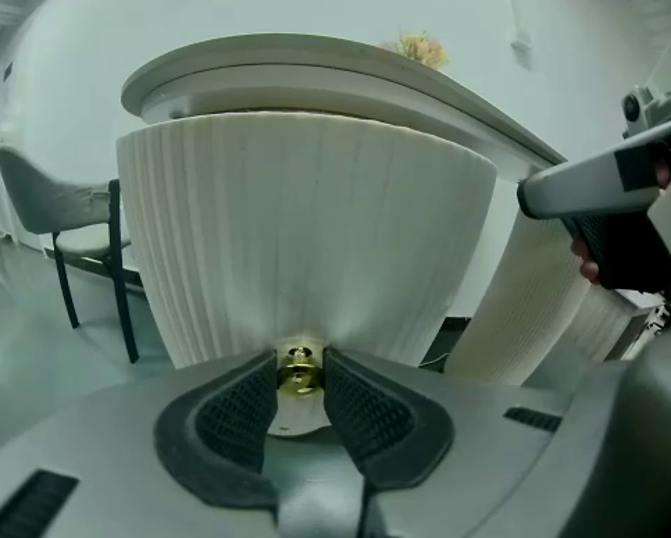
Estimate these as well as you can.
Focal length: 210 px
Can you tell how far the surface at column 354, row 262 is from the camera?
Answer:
Maybe 9.7 cm.
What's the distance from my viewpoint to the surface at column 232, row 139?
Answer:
Close to 6.2 cm.
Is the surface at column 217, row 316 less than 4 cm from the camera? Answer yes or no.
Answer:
No.
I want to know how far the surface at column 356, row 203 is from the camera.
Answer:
Around 8.3 cm.
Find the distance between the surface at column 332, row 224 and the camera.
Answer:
About 8.6 cm from the camera.
